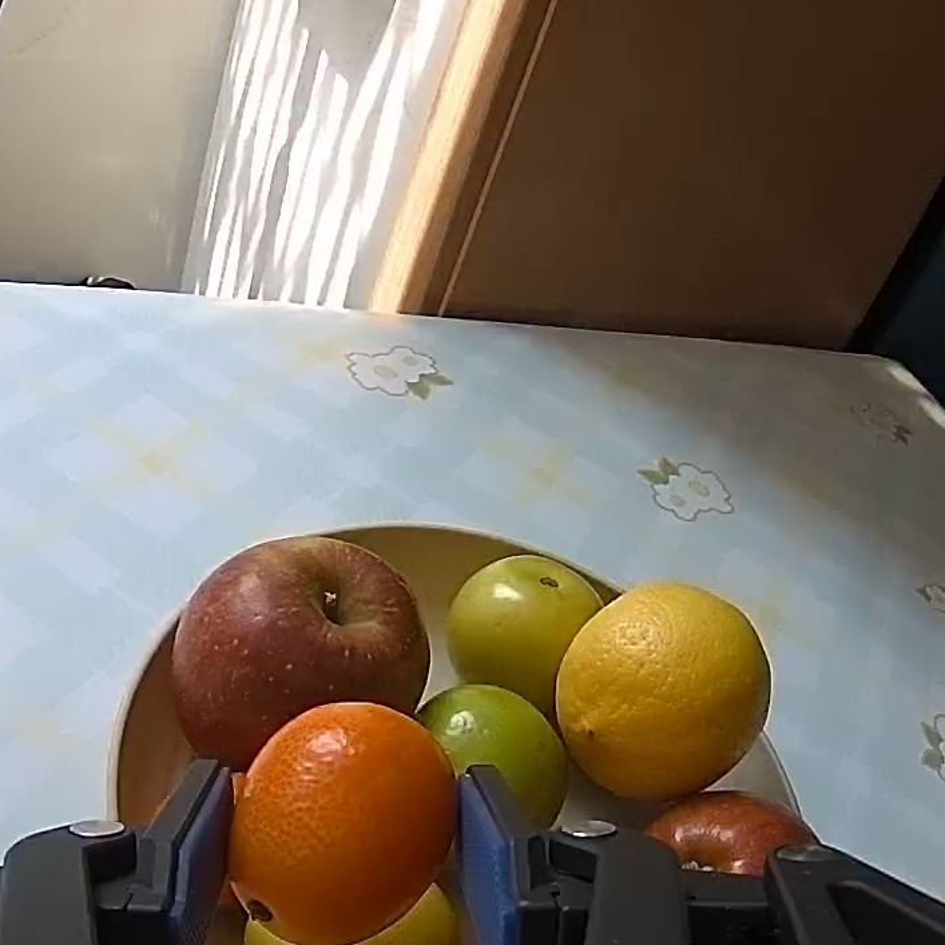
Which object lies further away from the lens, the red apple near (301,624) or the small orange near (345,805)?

The red apple

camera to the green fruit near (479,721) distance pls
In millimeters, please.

238 mm

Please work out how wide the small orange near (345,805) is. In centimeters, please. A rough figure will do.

3 cm

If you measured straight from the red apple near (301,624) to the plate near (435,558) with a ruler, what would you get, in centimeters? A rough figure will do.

10 cm

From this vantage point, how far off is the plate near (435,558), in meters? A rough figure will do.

0.32 m

